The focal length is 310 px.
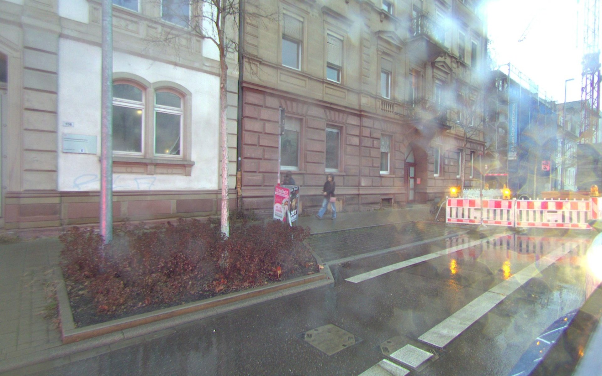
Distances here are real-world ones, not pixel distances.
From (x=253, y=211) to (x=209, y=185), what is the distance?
1647 millimetres

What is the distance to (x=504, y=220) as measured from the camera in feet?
35.7

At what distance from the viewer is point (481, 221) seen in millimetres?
11219

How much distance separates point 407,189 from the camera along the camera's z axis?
17.7 metres

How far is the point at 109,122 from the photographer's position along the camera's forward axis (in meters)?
7.80

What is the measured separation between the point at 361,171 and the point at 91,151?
33.2 ft

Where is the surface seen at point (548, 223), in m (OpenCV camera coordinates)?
(8.40, 1.27, 10.39)

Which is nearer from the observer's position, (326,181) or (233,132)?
(233,132)

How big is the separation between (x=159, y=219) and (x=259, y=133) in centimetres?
410

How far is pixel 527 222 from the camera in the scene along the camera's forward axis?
34.8ft

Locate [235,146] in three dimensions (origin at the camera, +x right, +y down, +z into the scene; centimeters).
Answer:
(-197, -118, 993)

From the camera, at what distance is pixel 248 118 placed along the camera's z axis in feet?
33.4

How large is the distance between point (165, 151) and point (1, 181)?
11.6ft

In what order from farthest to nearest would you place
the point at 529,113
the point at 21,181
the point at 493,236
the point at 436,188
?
the point at 529,113 → the point at 493,236 → the point at 436,188 → the point at 21,181

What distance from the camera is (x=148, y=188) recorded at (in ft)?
27.6

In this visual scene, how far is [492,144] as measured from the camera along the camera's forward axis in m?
24.3

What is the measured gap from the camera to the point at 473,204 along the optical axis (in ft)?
37.0

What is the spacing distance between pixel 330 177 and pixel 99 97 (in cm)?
712

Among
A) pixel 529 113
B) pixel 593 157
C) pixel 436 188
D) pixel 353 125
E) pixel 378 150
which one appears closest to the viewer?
pixel 353 125

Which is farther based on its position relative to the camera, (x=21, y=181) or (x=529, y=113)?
(x=529, y=113)

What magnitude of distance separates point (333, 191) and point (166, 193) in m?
5.42

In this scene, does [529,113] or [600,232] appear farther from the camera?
[529,113]

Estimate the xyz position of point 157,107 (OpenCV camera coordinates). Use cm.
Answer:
(-388, -206, 867)
